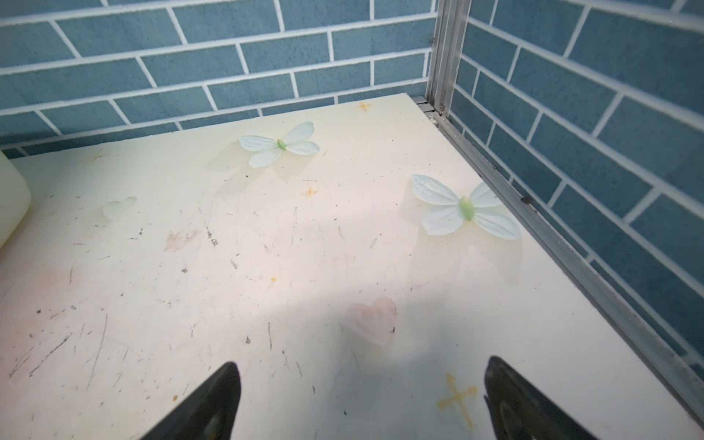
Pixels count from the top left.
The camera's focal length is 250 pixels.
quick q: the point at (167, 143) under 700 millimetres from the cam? Yes
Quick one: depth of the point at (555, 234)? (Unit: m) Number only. 0.231
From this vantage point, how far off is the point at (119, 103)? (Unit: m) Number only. 0.344
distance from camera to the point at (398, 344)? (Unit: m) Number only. 0.168
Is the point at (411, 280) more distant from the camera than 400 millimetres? No
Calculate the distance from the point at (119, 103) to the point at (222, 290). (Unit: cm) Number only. 33.8
